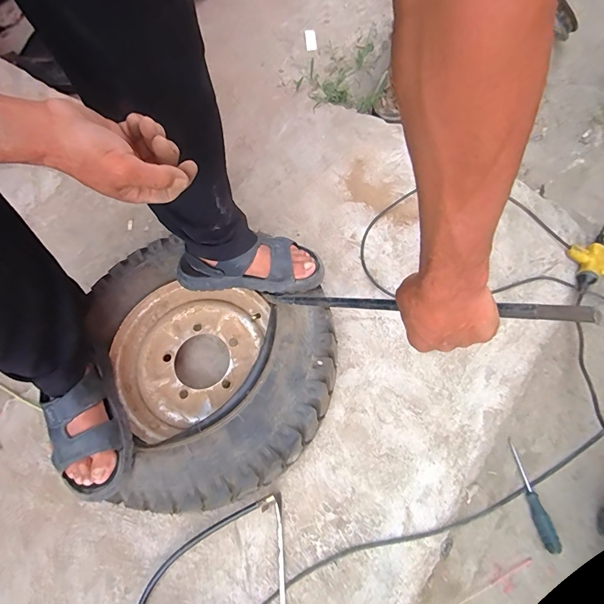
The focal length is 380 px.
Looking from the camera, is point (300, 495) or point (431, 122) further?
point (300, 495)

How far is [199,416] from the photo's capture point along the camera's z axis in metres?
0.683

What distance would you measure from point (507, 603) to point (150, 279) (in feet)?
2.855

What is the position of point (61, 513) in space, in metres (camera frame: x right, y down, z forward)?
(-0.438, 0.385, 0.692)

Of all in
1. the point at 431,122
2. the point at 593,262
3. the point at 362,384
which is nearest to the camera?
the point at 431,122

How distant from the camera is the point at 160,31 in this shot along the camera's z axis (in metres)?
0.406

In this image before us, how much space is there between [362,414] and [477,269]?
508mm

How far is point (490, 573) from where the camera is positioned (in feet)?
2.193

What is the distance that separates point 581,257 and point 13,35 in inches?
93.29

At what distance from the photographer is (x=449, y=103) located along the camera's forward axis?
0.696ft

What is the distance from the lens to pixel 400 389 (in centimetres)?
76.7

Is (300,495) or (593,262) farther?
(593,262)

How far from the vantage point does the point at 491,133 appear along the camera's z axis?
0.221m

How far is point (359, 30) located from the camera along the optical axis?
1243mm

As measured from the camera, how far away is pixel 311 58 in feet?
3.814

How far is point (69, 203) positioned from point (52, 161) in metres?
0.843

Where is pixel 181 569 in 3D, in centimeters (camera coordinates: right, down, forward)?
(-21.0, 46.5, 66.0)

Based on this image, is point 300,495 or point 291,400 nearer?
point 291,400

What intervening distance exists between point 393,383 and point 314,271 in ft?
0.939

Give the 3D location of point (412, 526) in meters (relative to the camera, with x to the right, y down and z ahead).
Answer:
(0.198, 0.404, 0.684)

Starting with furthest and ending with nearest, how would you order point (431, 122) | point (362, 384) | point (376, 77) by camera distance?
point (376, 77) > point (362, 384) > point (431, 122)

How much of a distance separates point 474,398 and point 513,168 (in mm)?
625

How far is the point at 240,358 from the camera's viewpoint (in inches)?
28.80
